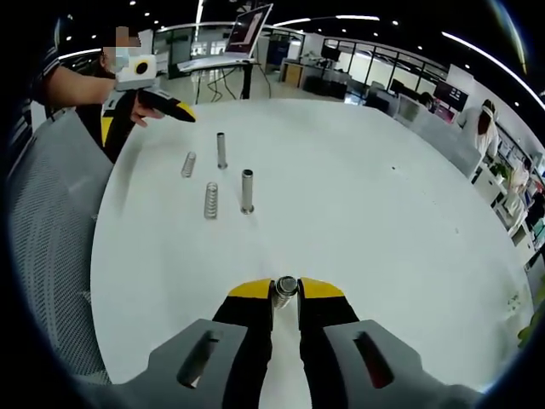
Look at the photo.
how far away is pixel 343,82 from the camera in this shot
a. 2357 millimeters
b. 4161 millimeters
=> b
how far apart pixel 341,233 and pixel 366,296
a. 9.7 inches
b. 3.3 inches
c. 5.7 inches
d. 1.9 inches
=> b
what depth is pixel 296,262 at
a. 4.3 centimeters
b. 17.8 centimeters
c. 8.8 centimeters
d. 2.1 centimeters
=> b
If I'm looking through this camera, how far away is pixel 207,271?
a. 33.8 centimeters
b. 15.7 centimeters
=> b
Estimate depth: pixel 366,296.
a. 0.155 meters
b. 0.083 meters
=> a
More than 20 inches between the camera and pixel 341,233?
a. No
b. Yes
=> a
